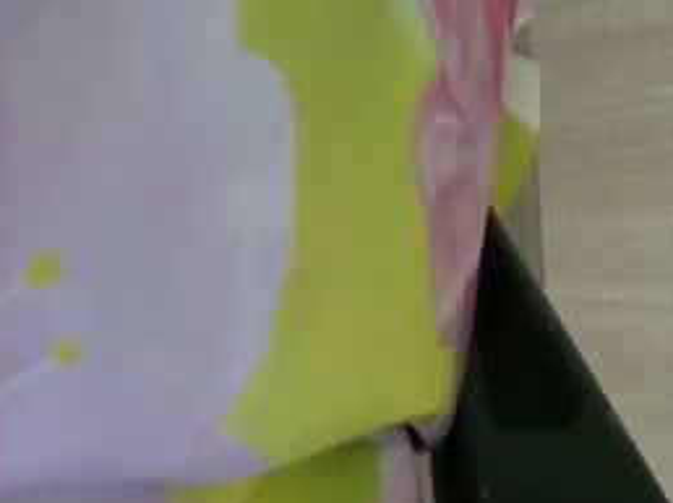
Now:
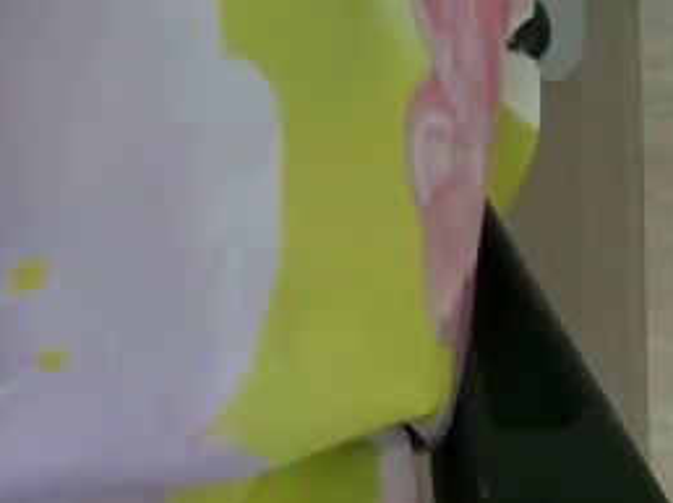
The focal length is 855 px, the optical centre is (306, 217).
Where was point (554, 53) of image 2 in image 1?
out of view
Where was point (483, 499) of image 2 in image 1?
on the gripper
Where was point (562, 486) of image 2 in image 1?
on the gripper
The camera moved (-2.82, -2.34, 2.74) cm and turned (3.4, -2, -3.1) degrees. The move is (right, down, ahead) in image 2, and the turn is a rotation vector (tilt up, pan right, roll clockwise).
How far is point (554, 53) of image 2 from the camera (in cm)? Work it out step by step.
Match in image 1: out of view, so can't triangulate
Depth by eye ≈ 36.1 cm
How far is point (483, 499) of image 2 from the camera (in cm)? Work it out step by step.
Match in image 1: it moves with the camera, so can't triangulate
Depth by eye ≈ 7.6 cm
